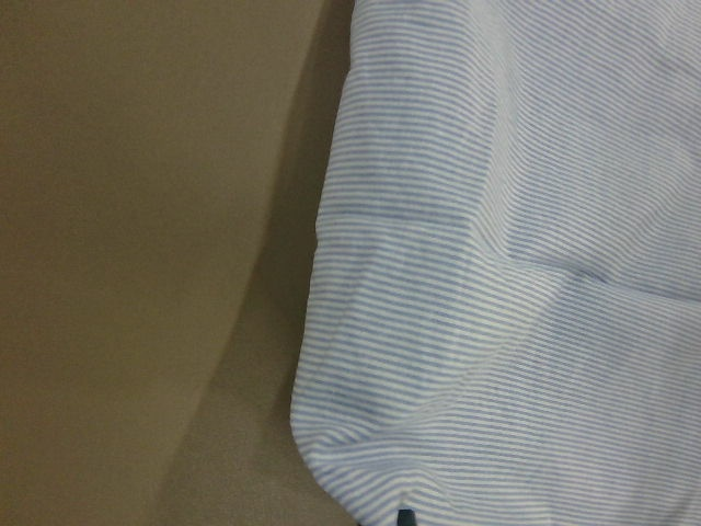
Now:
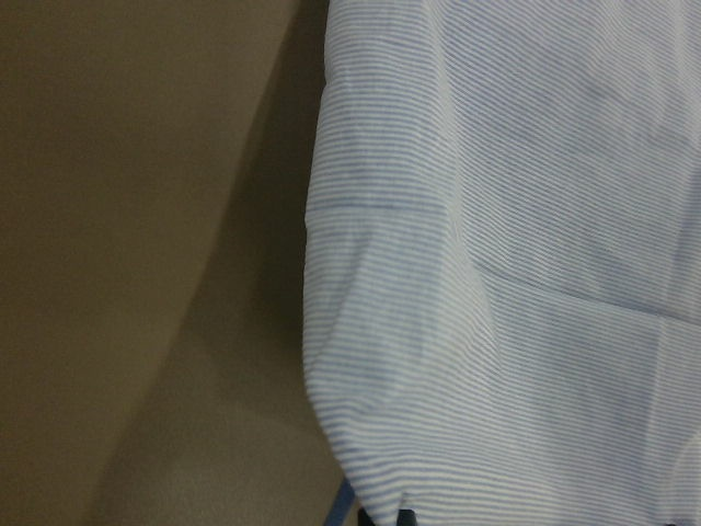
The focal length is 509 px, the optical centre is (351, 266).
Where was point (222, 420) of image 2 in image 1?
[261, 490]
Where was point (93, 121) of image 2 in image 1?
[119, 150]
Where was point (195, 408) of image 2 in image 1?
[230, 477]
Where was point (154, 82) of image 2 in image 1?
[188, 106]
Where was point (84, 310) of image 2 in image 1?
[106, 366]
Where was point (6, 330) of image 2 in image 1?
[15, 391]
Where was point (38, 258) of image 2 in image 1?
[54, 307]
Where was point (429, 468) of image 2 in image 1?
out of view
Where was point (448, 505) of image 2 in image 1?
out of view
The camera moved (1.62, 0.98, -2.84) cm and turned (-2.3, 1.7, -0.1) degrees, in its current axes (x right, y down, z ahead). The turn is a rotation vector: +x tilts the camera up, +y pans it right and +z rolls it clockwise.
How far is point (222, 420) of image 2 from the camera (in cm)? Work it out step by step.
In image 1: (261, 490)
Lens distortion: small
With the camera's turn undone = (261, 490) rotated by (2.3, -1.7, 0.1) degrees = (247, 467)
Parallax in y = 467 - 420 = 47 px
Pixels from centre = 467 - 266 = 201 px
Depth = (focal length * move down - pixels from centre * move ahead) / parallax = (509 * 0.98 - 201 * (-2.84)) / 47 = (498.82 - (-570.84)) / 47 = 1069.66 / 47 = 22.8 cm
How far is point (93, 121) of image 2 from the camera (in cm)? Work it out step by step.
In image 1: (119, 150)
Lens distortion: small
With the camera's turn undone = (119, 150) rotated by (2.3, -1.7, 0.1) degrees = (98, 126)
Parallax in x = 98 - 93 = 5 px, too small to triangulate
Estimated depth: about 19.7 cm
